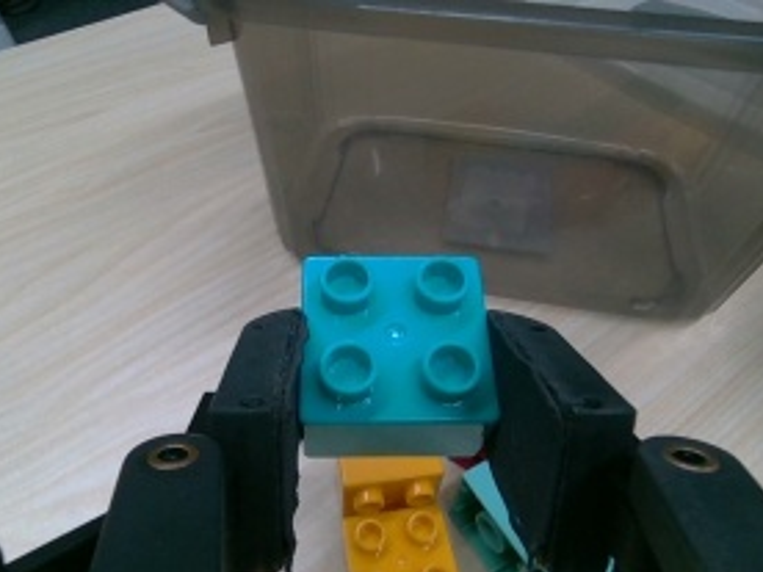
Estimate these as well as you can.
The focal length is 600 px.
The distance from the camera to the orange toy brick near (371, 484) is 182 millimetres.
